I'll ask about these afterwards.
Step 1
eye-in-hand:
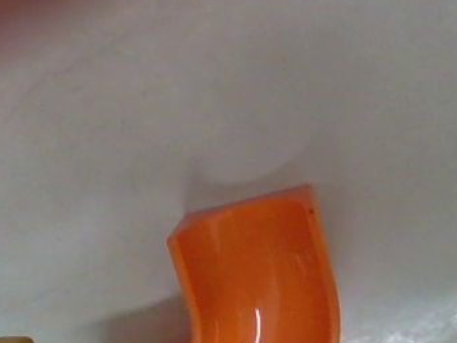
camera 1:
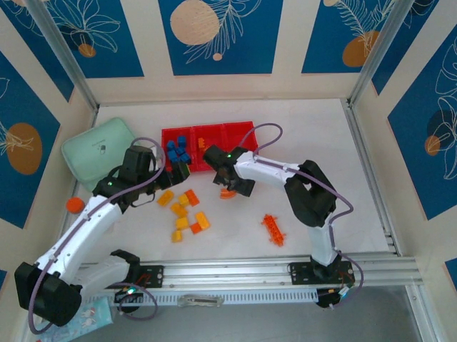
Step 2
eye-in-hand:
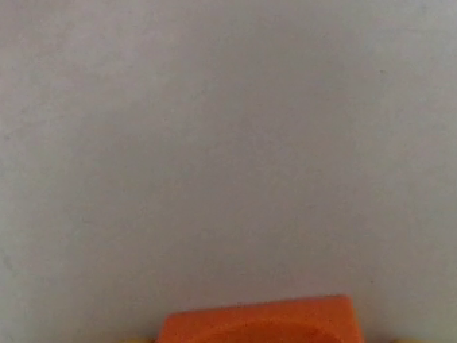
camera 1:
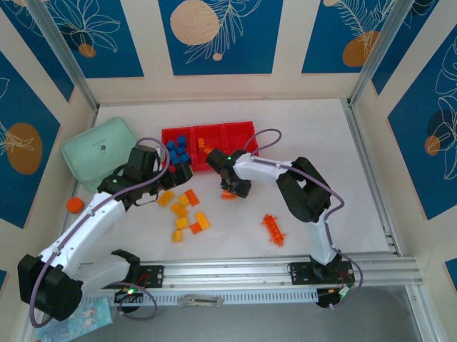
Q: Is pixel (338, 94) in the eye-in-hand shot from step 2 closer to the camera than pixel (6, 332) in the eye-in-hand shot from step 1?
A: yep
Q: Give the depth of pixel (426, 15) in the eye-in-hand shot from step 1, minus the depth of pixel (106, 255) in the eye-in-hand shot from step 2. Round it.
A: 2 cm
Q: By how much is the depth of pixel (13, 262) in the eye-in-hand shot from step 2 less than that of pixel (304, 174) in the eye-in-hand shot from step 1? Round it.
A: 3 cm
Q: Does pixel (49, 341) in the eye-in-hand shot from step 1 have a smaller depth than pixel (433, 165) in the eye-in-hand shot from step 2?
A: nope
